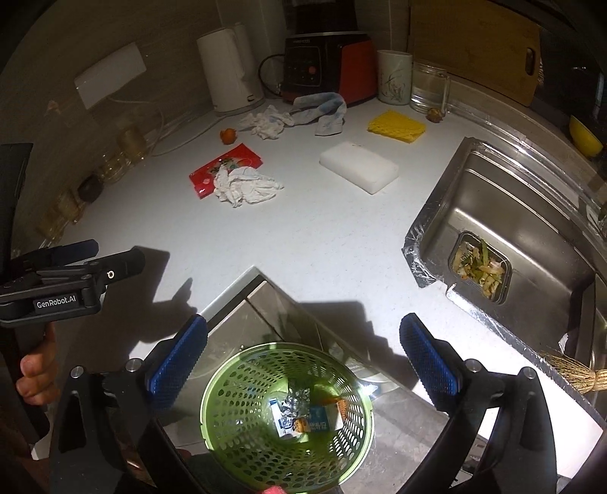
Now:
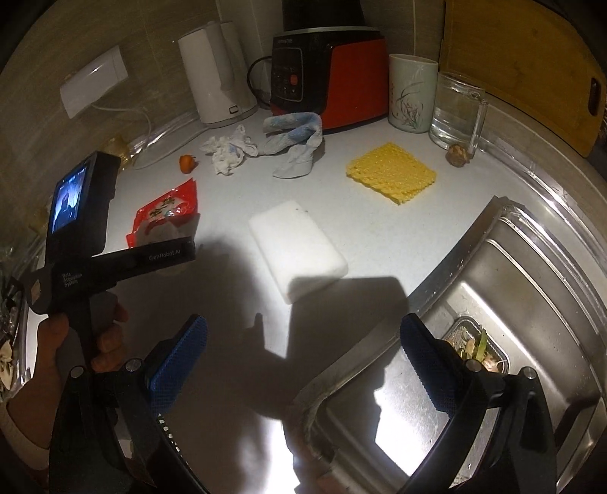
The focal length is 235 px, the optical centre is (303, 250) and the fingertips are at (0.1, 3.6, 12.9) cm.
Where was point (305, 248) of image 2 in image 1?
[369, 161]
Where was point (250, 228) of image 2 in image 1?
[322, 159]
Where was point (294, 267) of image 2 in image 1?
[368, 170]
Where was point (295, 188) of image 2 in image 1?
[338, 139]
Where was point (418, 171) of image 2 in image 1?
[414, 124]
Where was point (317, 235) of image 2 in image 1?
[373, 155]
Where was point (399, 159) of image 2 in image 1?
[400, 118]
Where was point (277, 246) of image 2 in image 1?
[350, 162]
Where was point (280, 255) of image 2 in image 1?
[355, 166]
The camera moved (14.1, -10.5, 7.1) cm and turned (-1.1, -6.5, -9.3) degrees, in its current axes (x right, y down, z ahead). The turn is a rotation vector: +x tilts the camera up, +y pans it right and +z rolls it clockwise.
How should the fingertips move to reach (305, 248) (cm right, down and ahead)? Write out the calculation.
Same point in image 1: (369, 161)
Lens distortion: too large to triangulate
Estimated depth ≈ 20.7 cm
Right of the camera = (x - centre x) × depth / focal length = (305 - 303) × 20.7 / 235 = 0.2 cm
Down from the camera = (y - centre y) × depth / focal length = (248 - 250) × 20.7 / 235 = -0.2 cm
Offset = (right, down, depth) - fingertips = (0.2, -0.2, 20.7) - (0.1, 3.6, 12.9) = (0.1, -3.8, 7.8) cm
Between the fingers? no
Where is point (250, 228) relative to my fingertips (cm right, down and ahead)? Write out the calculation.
Same point in image 1: (322, 159)
Lens distortion: small
With the camera's turn undone = (322, 159) rotated by (1.1, 6.5, 9.3) degrees = (365, 159)
Disparity in x = 365 - 250 = 115 px
Pixels from centre = 365 - 303 = 62 px
Depth = (focal length × move right - pixels from centre × move ahead) / disparity = (235 × 14.1 - 62 × 7.1) / 115 = (3313.5 - 440.2) / 115 = 2873.3 / 115 = 25.0 cm
Right of the camera ≈ -5.7 cm
Down from the camera ≈ -2.5 cm
Offset = (right, down, depth) - fingertips = (-5.7, -2.5, 25.0) - (0.1, 3.6, 12.9) = (-5.8, -6.1, 12.1) cm
Between the fingers? no
